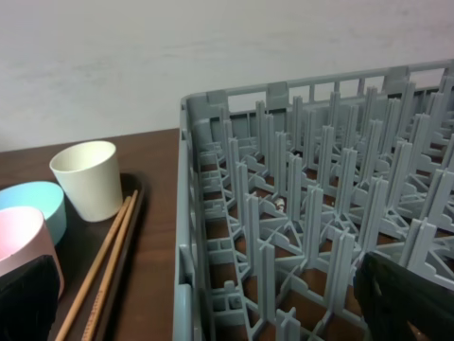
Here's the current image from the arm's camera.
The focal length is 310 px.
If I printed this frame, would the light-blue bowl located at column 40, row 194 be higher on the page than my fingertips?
yes
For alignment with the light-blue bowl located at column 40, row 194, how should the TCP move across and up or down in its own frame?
left by 207 millimetres, then down by 119 millimetres
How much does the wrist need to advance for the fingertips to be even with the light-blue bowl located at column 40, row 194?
265 millimetres
